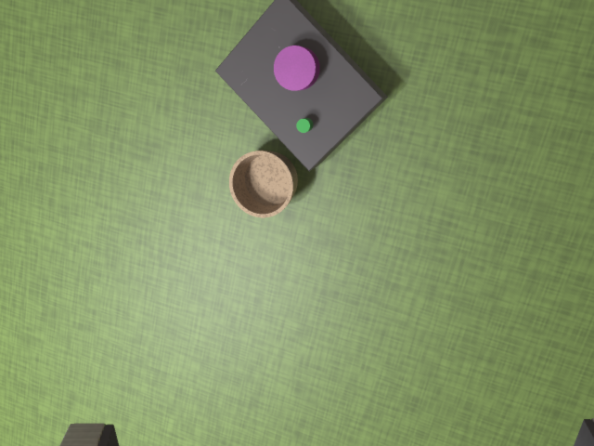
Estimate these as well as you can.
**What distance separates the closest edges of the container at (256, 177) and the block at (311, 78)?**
around 7 mm

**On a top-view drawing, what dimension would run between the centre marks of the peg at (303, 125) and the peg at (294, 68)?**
around 30 mm

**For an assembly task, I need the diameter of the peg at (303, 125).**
around 7 mm

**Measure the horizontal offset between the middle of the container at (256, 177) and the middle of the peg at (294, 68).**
around 68 mm

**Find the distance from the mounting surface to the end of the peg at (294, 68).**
around 10 mm

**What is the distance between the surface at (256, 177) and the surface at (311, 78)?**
around 75 mm

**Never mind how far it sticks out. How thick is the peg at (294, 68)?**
around 23 mm

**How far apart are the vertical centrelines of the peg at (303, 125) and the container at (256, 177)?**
around 44 mm

